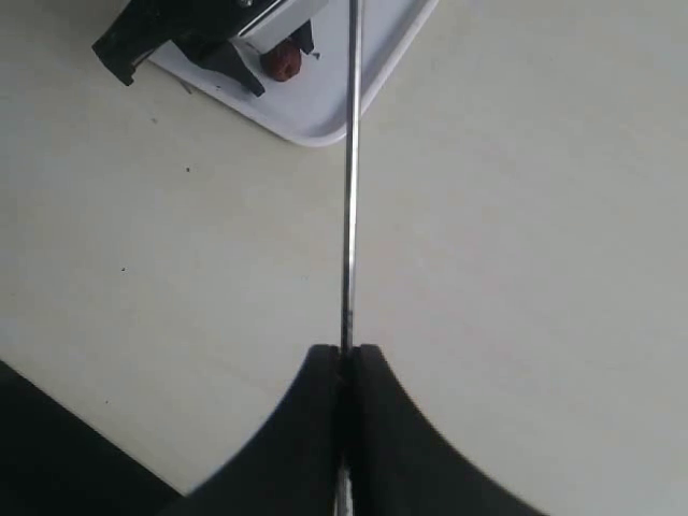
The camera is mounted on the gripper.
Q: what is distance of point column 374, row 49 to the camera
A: 14.8 in.
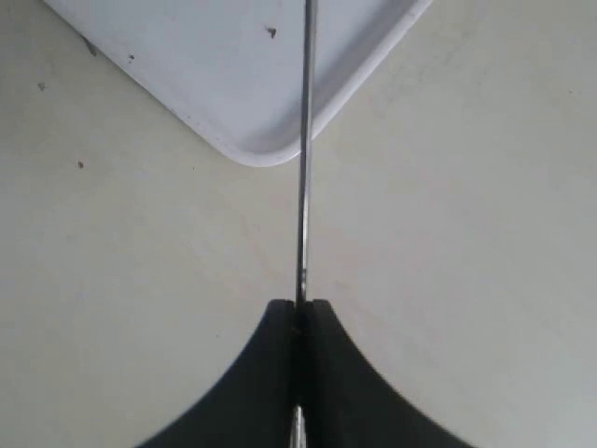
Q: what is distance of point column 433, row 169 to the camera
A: 9.7 in.
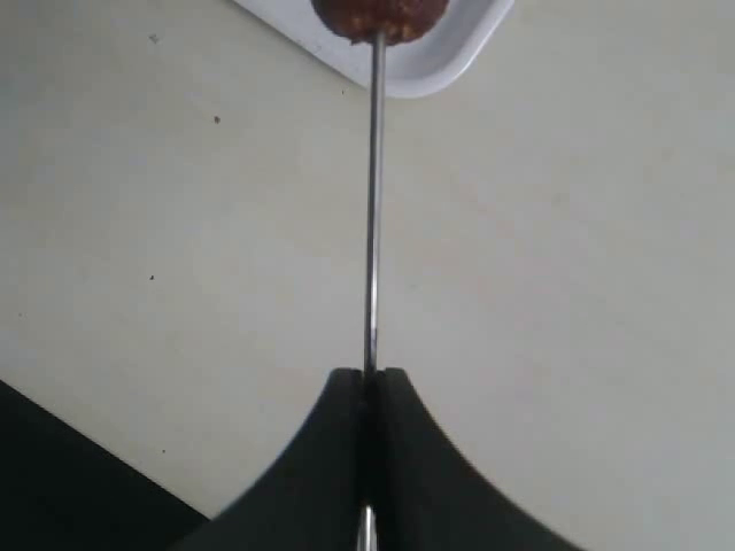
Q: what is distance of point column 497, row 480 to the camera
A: 9.7 in.
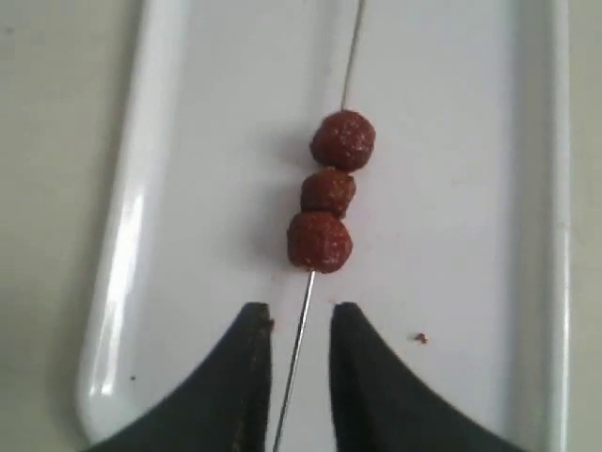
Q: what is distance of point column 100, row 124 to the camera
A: 9.6 in.
